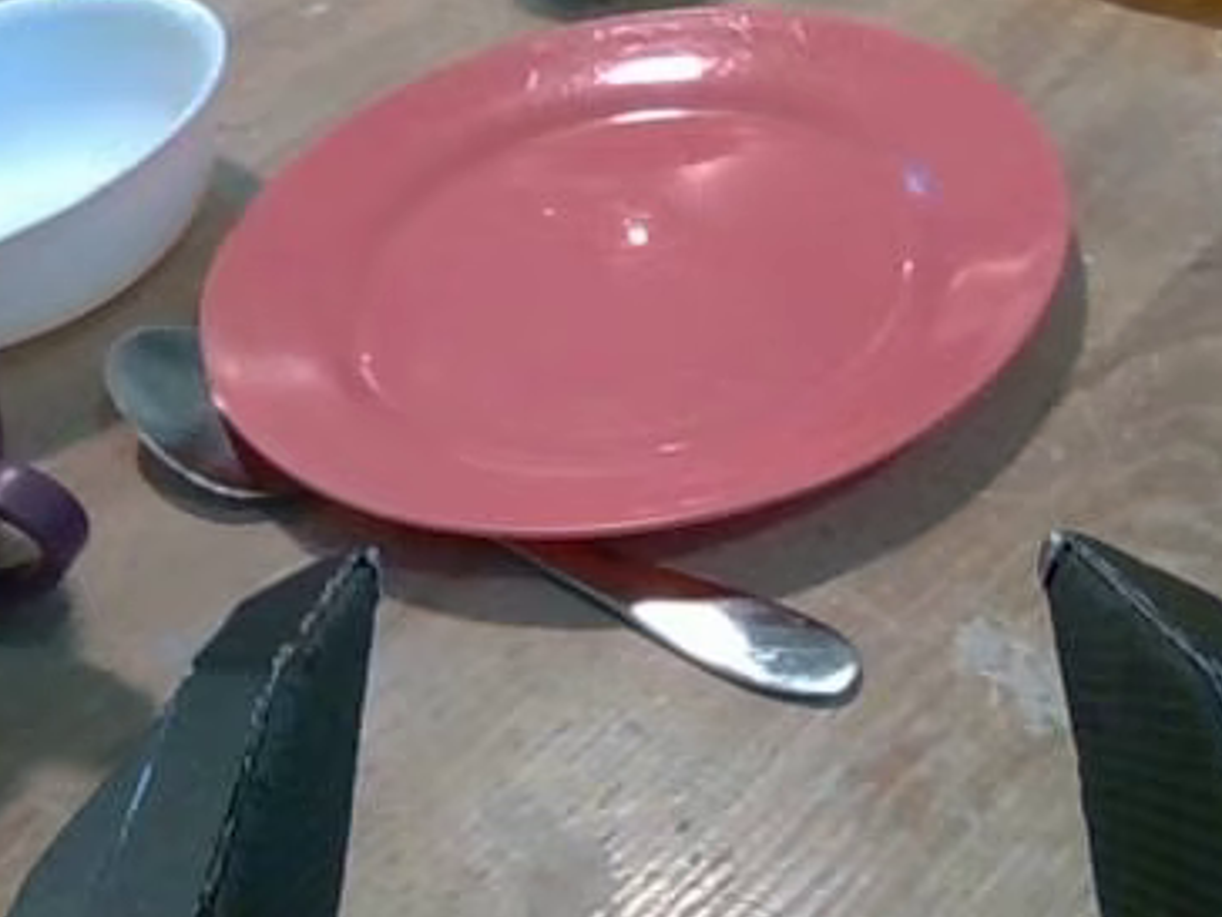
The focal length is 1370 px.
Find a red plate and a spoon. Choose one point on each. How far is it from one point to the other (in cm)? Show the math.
Red plate: pixel (646, 270), depth ≈ 34.4 cm
Spoon: pixel (743, 639), depth ≈ 25.8 cm
Gap across the image ≈ 7.9 cm
Depth gap = 34.4 - 25.8 = 8.6 cm
Distance = √(gap across the image² + depth gap²) = √(7.9² + 8.6²) = 11.7 cm
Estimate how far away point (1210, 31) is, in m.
0.385
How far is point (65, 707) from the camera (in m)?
0.282
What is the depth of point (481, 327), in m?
0.339
